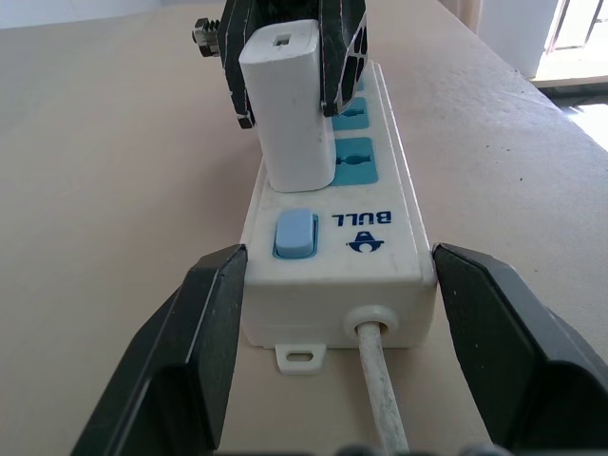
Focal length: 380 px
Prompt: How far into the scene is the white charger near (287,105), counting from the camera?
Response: It's 11.0 centimetres away.

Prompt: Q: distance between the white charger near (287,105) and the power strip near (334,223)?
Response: Somewhere around 3.9 centimetres.

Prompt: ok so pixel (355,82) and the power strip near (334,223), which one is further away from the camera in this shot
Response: My answer is pixel (355,82).

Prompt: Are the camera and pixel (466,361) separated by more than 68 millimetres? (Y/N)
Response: Y

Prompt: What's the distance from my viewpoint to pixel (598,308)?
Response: 12.2 centimetres from the camera.

